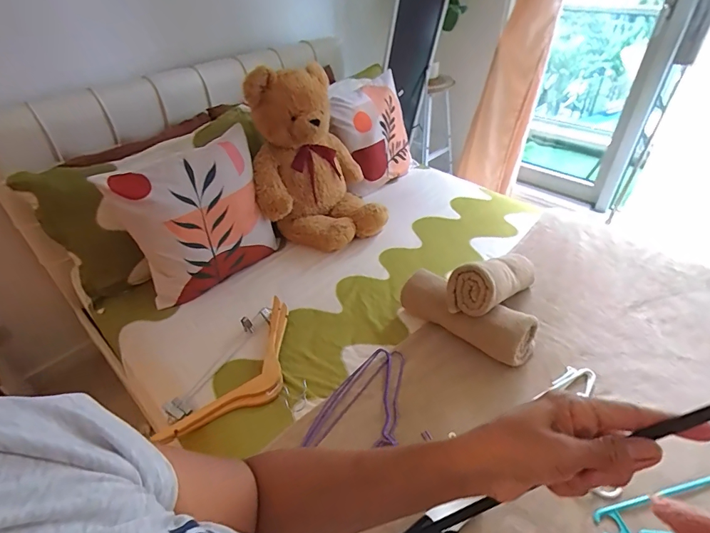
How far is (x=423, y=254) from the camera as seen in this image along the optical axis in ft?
4.134

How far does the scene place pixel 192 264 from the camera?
1097 millimetres

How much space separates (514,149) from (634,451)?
2.015 metres

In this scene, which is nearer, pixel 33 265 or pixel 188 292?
pixel 188 292

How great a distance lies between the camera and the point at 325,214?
53.54 inches

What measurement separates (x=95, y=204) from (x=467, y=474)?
1076 mm

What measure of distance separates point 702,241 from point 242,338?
6.804ft

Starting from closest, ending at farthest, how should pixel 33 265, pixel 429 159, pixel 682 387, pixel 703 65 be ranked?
pixel 682 387 → pixel 33 265 → pixel 703 65 → pixel 429 159

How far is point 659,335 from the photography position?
3.140 ft

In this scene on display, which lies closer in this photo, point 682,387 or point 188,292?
point 682,387

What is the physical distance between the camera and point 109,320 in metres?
1.176

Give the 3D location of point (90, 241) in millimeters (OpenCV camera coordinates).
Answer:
(-714, -66, 1074)

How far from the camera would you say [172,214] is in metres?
1.037

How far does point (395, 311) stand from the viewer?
1065mm

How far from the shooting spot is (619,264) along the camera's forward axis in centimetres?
115.1

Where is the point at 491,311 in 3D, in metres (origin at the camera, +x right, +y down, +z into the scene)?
(0.309, 0.103, 0.902)

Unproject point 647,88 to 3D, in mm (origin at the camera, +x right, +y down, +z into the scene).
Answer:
(1333, -810, 1814)

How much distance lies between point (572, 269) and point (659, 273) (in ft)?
0.768

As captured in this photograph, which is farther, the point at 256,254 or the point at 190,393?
the point at 256,254

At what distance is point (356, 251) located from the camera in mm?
1262

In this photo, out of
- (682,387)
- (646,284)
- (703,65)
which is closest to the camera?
(682,387)

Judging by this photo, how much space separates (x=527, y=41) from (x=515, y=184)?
81.5cm

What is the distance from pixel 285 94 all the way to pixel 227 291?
58.5 centimetres
